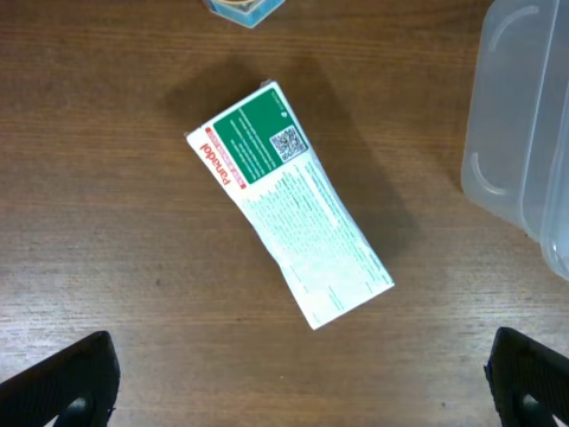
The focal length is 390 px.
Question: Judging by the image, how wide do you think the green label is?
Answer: About 3.4 centimeters.

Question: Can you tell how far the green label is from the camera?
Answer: About 18.4 centimeters.

